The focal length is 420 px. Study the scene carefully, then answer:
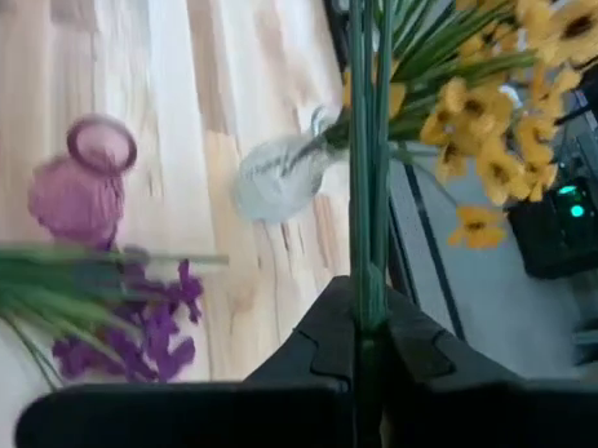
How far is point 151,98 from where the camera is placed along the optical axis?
1.347 feet

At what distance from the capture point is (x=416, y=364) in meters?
0.06

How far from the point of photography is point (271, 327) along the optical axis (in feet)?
1.31

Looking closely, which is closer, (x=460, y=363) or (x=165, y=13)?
(x=460, y=363)

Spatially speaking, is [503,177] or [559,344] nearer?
[503,177]

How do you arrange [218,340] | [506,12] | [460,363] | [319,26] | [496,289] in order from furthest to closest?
[496,289] → [319,26] → [218,340] → [506,12] → [460,363]

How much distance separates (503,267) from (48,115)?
2609 millimetres

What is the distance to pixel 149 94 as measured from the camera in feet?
1.35

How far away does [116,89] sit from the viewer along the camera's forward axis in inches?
15.45

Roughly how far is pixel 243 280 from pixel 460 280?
6.599 ft

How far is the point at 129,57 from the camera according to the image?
0.41m

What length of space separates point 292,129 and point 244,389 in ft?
1.62

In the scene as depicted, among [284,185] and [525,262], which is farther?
[525,262]

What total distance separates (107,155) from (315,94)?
14.43 inches

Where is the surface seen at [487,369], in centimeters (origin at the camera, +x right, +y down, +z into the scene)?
(2.7, 2.1, 5.9)

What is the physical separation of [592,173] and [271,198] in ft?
9.66

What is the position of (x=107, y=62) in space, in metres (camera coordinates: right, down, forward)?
(-0.179, -0.151, 0.397)

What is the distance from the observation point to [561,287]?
286.1 cm

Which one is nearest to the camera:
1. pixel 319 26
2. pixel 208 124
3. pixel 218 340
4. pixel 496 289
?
pixel 218 340

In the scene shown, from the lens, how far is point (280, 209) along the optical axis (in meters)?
0.39

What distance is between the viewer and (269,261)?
42.4 centimetres

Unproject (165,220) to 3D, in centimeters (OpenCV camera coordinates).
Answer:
(-11.8, -0.3, 37.5)
